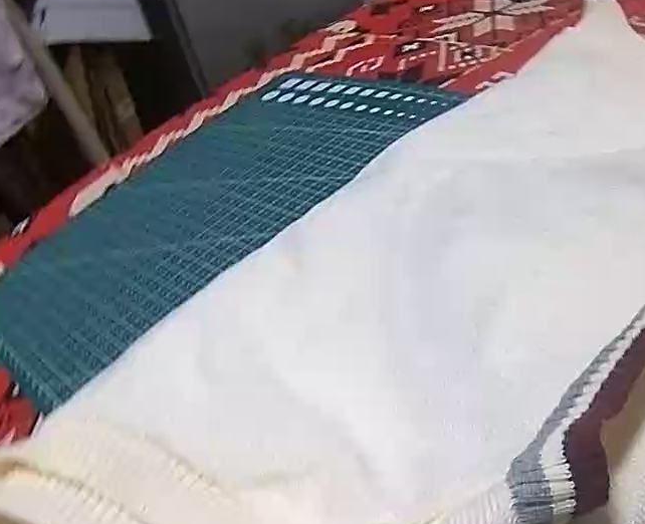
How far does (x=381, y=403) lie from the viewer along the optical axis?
25.3 centimetres

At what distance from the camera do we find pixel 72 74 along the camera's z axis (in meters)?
1.62

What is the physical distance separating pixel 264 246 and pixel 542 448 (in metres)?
0.20

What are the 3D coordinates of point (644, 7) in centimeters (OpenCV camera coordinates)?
(22.9, -20.7, 51.5)

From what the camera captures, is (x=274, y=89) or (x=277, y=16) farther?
(x=277, y=16)

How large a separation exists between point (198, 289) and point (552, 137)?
189mm

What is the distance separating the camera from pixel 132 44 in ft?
5.72

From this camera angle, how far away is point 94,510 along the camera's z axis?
24.9 centimetres

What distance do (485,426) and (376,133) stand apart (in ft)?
0.83

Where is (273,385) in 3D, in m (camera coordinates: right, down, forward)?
(-0.018, 0.045, 0.276)

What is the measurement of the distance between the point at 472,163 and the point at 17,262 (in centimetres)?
31.1

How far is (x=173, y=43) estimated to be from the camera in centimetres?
172.2

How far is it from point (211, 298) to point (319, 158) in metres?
0.14

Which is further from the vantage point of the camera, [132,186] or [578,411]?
[132,186]

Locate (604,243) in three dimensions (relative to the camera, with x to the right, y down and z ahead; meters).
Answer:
(0.111, -0.010, 0.286)

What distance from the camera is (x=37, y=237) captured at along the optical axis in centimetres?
51.4

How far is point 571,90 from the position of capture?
39.3 centimetres

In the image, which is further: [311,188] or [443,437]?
[311,188]

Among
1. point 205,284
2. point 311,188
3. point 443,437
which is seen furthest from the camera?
point 311,188

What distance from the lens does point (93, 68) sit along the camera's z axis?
1.68 m

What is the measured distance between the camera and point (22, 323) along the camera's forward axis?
415 millimetres

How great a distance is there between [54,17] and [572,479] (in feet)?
5.33

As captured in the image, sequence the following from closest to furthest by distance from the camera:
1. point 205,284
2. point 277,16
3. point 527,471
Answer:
1. point 527,471
2. point 205,284
3. point 277,16
